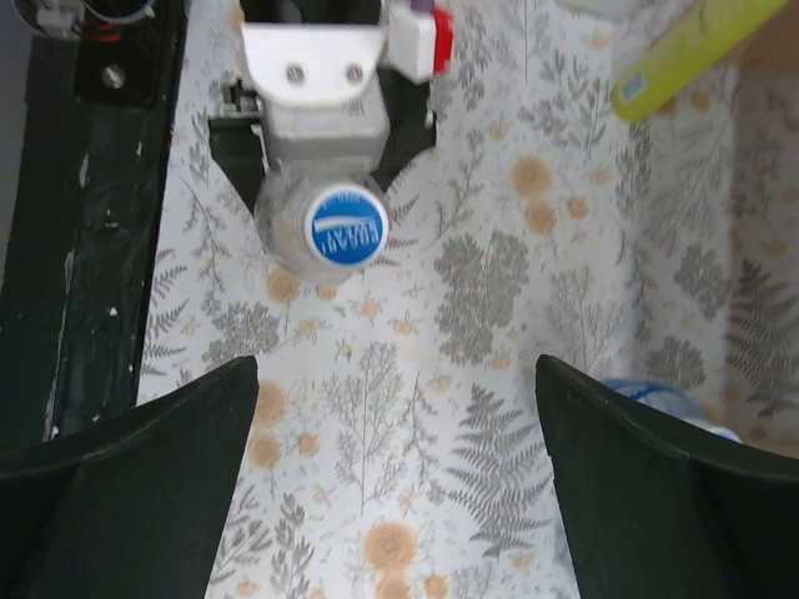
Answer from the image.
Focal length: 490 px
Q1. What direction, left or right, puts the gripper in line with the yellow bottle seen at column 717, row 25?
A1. right

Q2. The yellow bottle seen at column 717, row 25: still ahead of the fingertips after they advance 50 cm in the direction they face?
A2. no

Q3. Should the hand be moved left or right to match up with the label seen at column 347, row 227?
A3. left

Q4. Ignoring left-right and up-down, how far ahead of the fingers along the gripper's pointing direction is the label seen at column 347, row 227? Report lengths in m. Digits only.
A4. 0.044

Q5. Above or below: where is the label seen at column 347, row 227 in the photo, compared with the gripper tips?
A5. above

